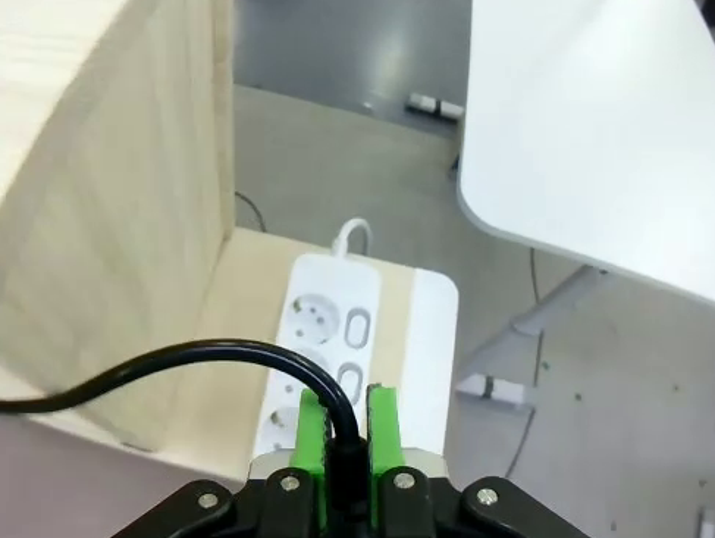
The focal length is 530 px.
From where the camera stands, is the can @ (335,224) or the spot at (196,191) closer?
No can in view.
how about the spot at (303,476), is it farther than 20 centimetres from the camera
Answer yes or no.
No.
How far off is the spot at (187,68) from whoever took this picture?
Approximately 22.0 centimetres.
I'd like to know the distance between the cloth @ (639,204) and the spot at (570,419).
Not visible.
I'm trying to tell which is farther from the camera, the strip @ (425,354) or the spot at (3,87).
The strip @ (425,354).
